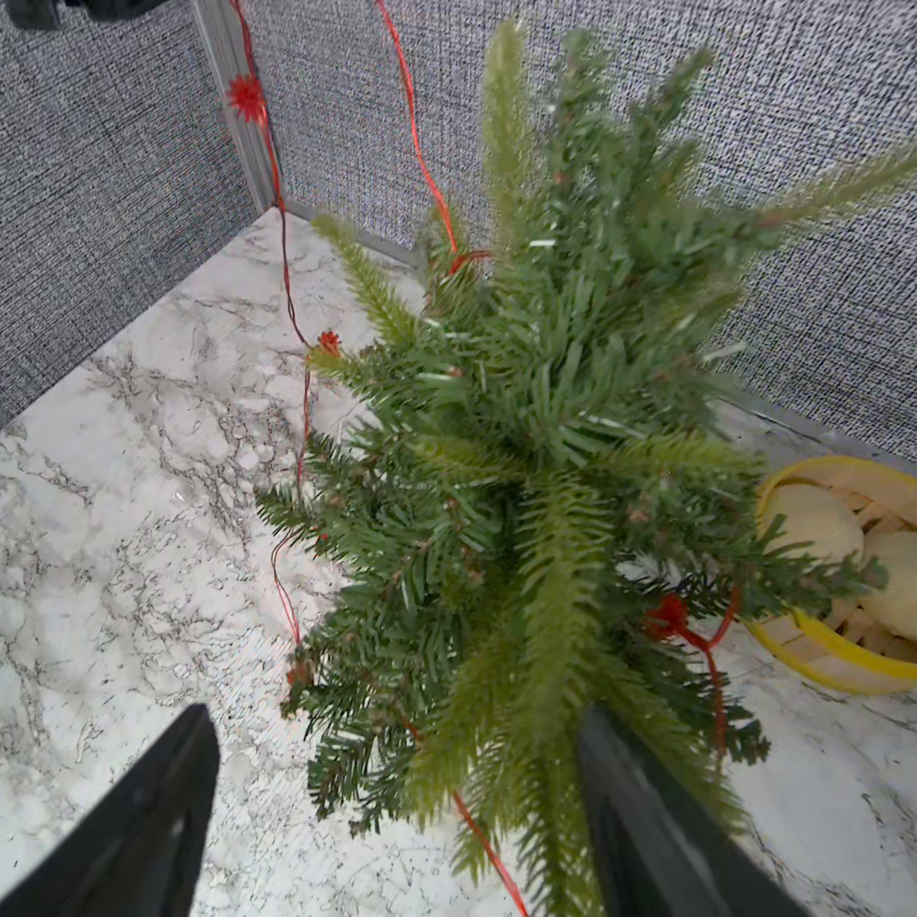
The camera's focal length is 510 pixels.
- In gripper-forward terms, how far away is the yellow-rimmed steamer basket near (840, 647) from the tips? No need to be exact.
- Roughly 8 in.
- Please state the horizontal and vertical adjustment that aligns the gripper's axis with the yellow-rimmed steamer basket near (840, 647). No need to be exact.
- Right: 12 in and down: 8 in.
